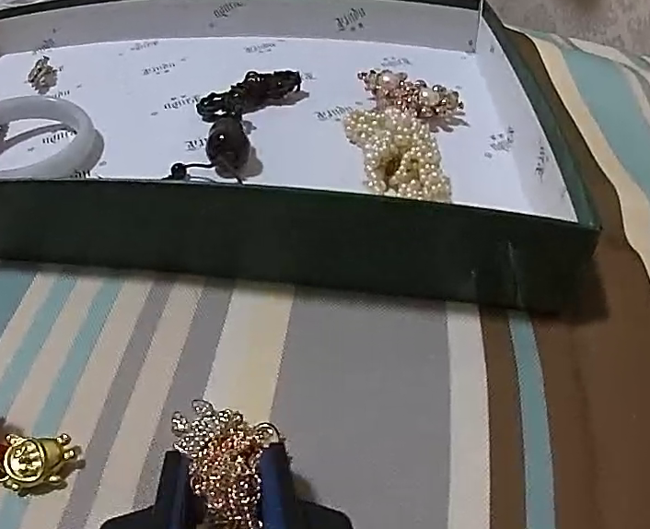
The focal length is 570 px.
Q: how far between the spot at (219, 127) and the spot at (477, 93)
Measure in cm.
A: 13.9 cm.
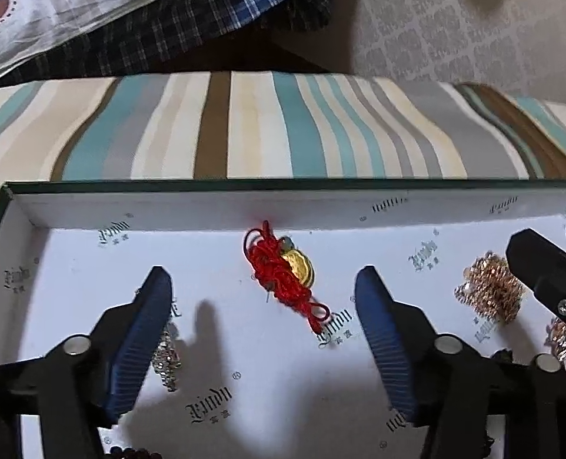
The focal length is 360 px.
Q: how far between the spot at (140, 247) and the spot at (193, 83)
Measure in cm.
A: 15.2 cm.
